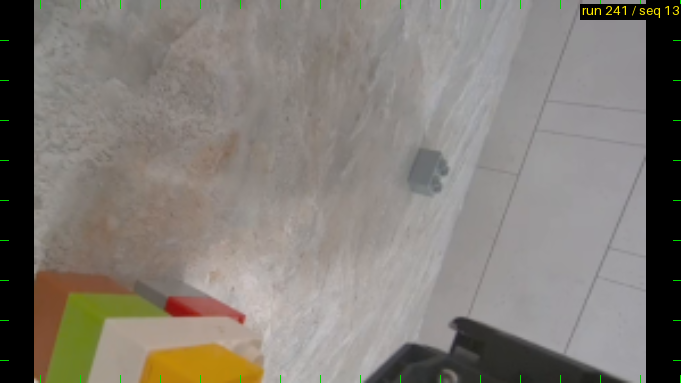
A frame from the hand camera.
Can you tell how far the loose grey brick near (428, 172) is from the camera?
45.1cm
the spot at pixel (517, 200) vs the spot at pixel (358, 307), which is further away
the spot at pixel (517, 200)
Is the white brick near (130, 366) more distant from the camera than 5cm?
yes
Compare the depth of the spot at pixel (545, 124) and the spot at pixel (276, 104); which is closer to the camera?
the spot at pixel (276, 104)
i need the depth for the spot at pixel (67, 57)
12.5cm
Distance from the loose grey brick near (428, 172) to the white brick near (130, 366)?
37.1cm
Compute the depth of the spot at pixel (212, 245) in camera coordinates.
21.2cm
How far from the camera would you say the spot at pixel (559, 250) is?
73.4cm
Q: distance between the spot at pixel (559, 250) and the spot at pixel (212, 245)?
62.7cm
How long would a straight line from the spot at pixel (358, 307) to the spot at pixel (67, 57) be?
35.8cm
